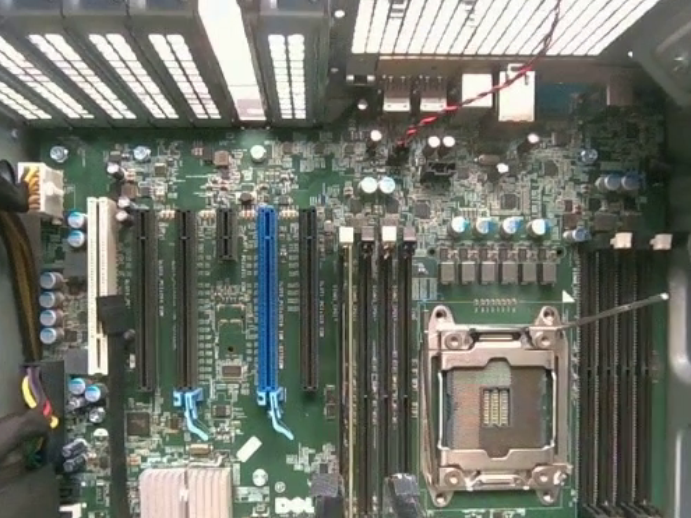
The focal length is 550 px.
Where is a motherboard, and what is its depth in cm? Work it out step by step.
Location: (353, 299)
Edges: (69, 397), (663, 353)
Apparent size = sqrt((663 - 69)**2 + (397 - 353)**2) = 596 px
Actual size ~ 30.8 cm
Distance = focal length * actual size / apparent size = 550 * 30.8 / 596 = 28.4 cm
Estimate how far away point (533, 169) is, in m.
0.285
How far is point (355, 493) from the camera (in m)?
0.280
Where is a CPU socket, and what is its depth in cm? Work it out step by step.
Location: (493, 411)
Edges: (493, 325), (495, 488)
Apparent size = sqrt((495 - 493)**2 + (488 - 325)**2) = 163 px
Actual size ~ 8.4 cm
Distance = focal length * actual size / apparent size = 550 * 8.4 / 163 = 28.3 cm
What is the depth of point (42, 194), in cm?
25.5
